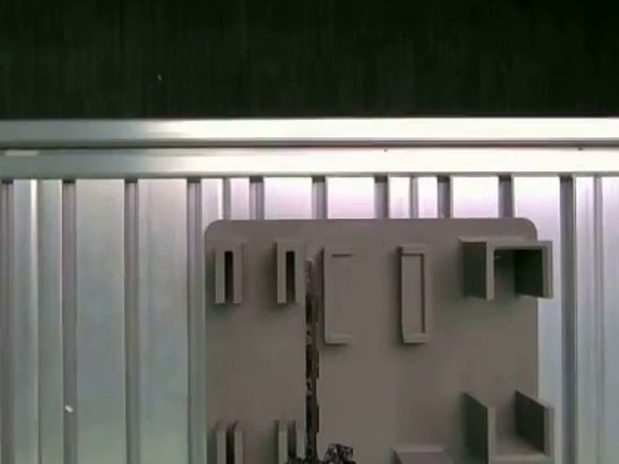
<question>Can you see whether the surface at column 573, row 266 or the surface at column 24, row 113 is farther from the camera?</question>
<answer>surface at column 24, row 113</answer>
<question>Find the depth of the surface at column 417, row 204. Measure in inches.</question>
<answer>14.8</answer>
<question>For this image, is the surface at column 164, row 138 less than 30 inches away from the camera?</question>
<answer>Yes</answer>
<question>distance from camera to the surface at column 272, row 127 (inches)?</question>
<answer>14.6</answer>
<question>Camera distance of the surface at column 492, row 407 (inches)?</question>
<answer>13.1</answer>
